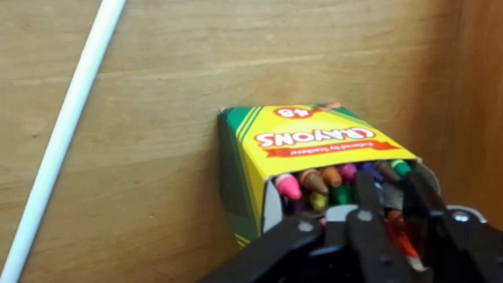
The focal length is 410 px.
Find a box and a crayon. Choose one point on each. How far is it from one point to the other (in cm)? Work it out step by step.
Box: at (278, 138), depth ≈ 19.4 cm
Crayon: at (286, 182), depth ≈ 16.0 cm
Gap in the image plane ≈ 1.9 cm
Depth gap = 19.4 - 16.0 = 3.4 cm
Total distance = √(gap in the image plane² + depth gap²) = √(1.9² + 3.4²) = 3.9 cm
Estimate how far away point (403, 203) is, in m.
0.170
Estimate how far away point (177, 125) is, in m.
0.224
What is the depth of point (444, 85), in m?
0.286
